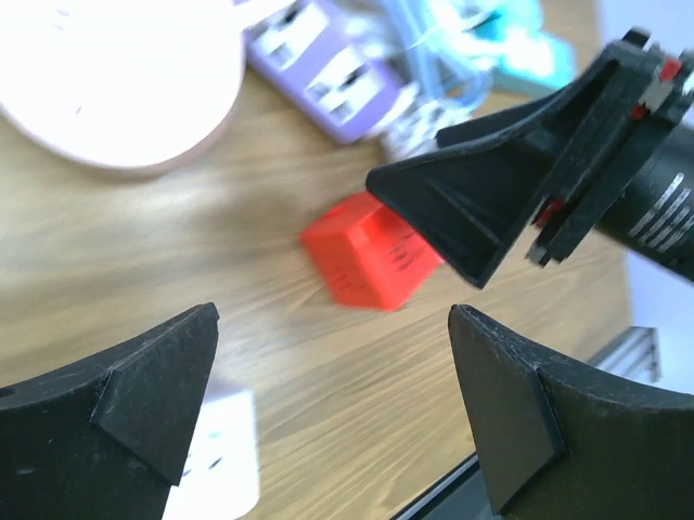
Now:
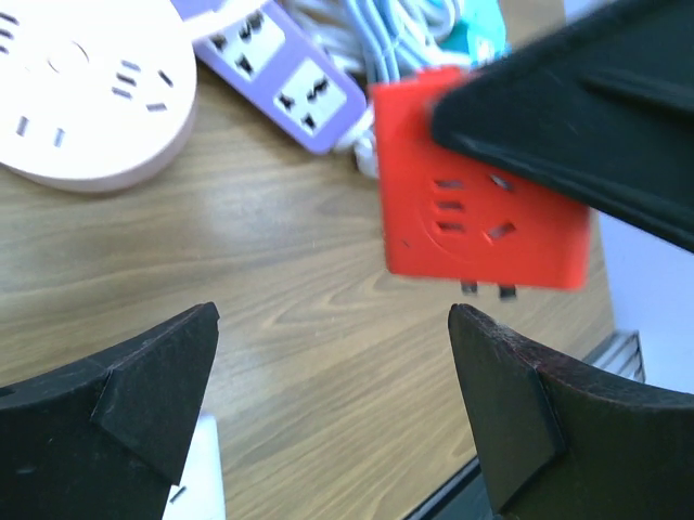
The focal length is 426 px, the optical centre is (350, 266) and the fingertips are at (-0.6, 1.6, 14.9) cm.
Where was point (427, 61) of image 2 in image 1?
[460, 52]
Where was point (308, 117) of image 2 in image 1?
[339, 106]
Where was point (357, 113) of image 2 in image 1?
[388, 104]
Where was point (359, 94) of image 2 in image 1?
[393, 84]
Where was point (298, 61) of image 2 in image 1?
[336, 48]
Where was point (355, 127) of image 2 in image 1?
[384, 117]
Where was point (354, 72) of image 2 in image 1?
[392, 58]
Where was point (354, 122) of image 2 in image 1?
[384, 113]
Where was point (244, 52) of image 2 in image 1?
[285, 38]
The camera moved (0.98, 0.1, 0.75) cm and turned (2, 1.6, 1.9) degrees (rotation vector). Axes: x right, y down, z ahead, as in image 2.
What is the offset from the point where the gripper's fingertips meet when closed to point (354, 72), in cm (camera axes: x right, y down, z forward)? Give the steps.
Match in image 1: (392, 58)
Lens distortion: small, but the parallax is too slight for a reliable depth
Depth by eye ≈ 30.7 cm
Right of the camera = (x - centre x) · depth / focal length = (354 - 350) · 30.7 / 426 = 0.3 cm
Down from the camera = (y - centre y) · depth / focal length = (72 - 266) · 30.7 / 426 = -14.0 cm
Offset = (right, down, depth) - fingertips = (0.3, -14.0, 30.7) - (-0.6, 1.6, 14.9) = (0.9, -15.6, 15.8) cm
Between the fingers? no
